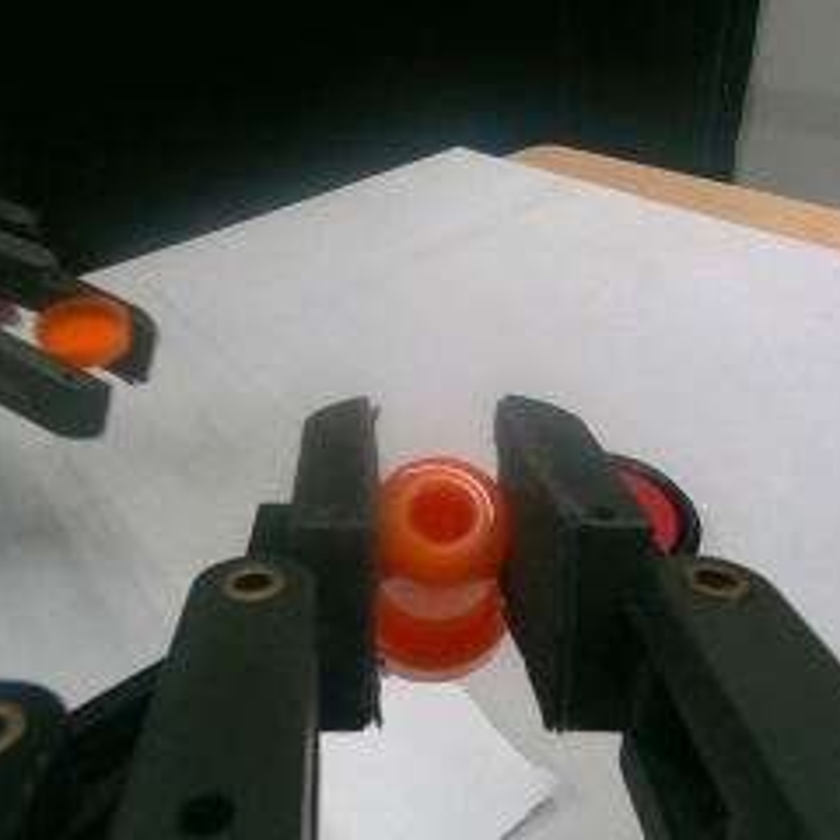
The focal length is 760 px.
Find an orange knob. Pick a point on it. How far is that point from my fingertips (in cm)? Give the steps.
Where the fingertips would meet: pixel (429, 463), depth ≈ 11.2 cm
Orange knob: pixel (446, 509), depth ≈ 9.5 cm
Ahead = object depth - fingertip depth = 9.5 - 11.2 = -1.7 cm
Right of the fingertips ≈ 0.1 cm
Down from the fingertips ≈ 0.5 cm
Straight-line distance = √(ahead² + right² + down²) = √((-1.7)² + 0.1² + 0.5²) = 1.8 cm
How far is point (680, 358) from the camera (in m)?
0.343
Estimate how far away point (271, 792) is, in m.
0.048
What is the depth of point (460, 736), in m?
0.209
